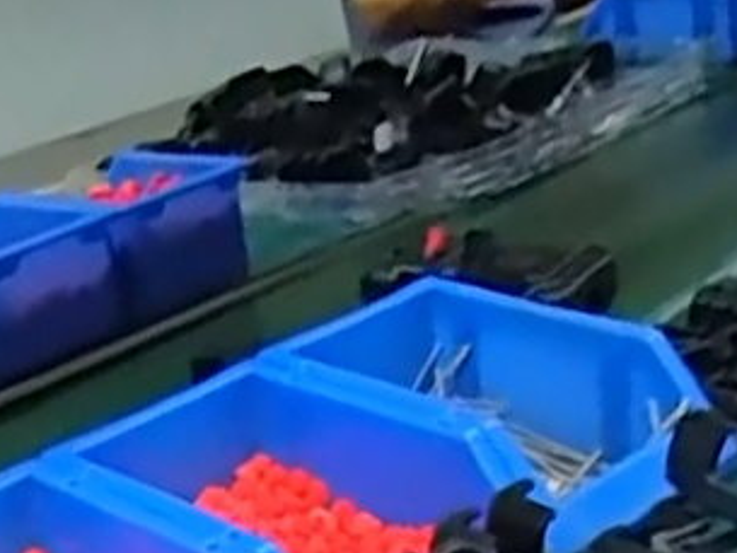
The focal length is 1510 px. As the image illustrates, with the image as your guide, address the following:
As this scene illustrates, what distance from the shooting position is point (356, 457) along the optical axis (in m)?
0.672

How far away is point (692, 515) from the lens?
24.18 inches

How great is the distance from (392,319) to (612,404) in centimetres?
12.7

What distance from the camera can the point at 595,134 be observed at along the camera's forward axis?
1.350 m

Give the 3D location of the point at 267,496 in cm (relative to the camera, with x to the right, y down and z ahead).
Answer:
(-4.6, 9.9, 67.9)

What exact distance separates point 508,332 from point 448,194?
17.07 inches

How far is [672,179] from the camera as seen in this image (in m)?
1.328

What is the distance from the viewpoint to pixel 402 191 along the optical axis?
1146mm

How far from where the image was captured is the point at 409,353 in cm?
77.5

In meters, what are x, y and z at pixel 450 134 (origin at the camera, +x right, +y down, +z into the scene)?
(0.068, -0.118, 1.264)

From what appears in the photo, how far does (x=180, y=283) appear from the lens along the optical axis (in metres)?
1.027

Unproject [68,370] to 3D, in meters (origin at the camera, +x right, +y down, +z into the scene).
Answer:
(-0.185, 0.058, 0.926)

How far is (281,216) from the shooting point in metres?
1.177

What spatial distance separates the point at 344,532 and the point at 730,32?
1048 millimetres

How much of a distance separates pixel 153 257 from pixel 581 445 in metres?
0.383

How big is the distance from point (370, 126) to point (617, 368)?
58.7cm

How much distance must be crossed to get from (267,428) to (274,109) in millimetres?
683

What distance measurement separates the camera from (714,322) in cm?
80.0
